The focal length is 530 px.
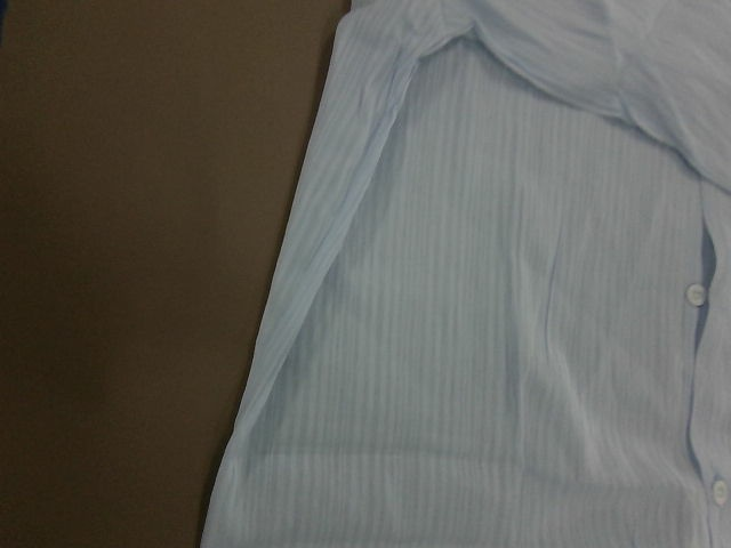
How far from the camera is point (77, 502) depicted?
0.188m

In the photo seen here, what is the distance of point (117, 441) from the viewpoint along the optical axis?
7.44 inches

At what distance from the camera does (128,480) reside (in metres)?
0.190

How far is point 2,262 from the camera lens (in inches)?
7.14

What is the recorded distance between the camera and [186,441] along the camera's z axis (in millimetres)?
193

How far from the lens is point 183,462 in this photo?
0.193 meters

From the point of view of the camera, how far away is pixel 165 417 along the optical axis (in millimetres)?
191
